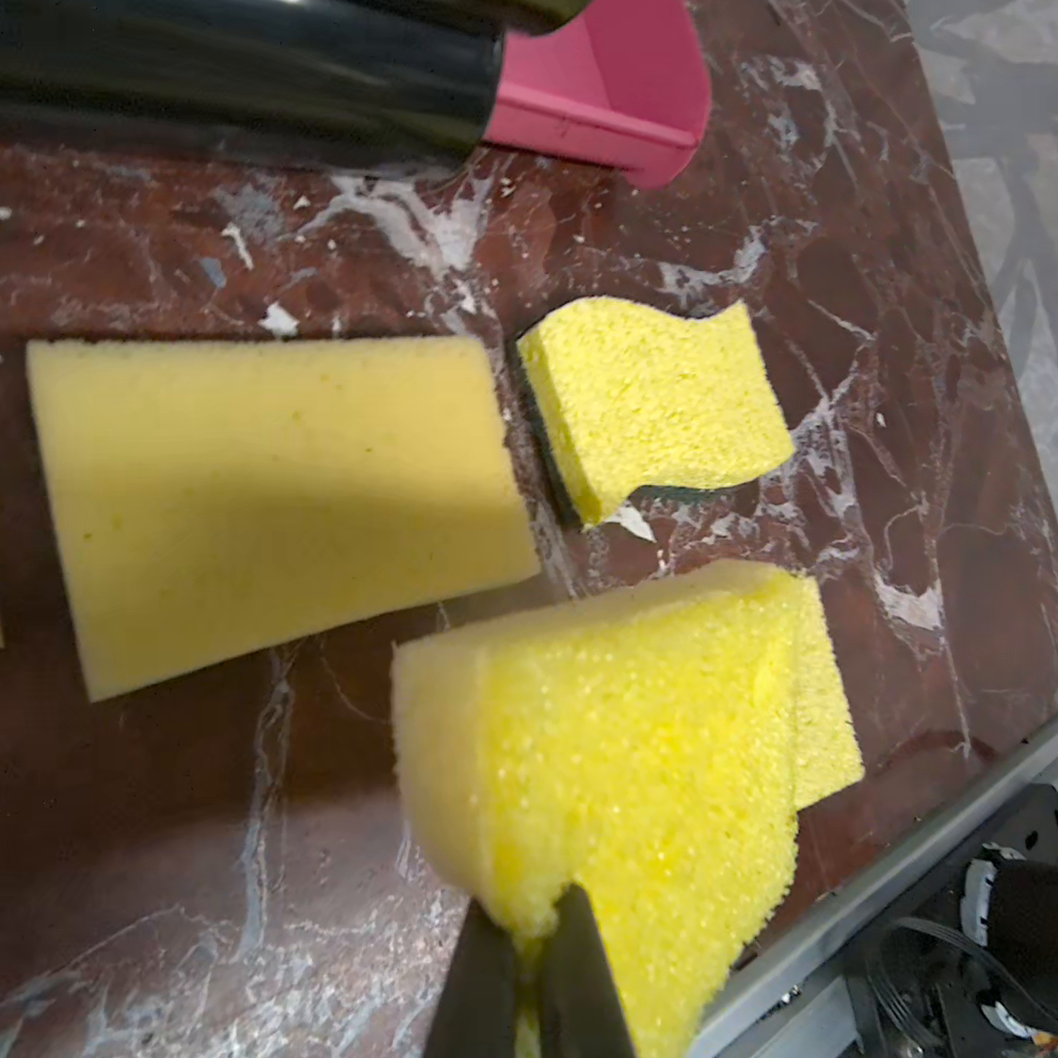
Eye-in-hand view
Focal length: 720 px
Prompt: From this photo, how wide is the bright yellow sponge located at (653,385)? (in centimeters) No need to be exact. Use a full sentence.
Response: The width of the bright yellow sponge located at (653,385) is 6 cm.

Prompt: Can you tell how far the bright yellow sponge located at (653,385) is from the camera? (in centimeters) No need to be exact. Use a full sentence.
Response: From where the picture was taken, the bright yellow sponge located at (653,385) is about 25 cm away.

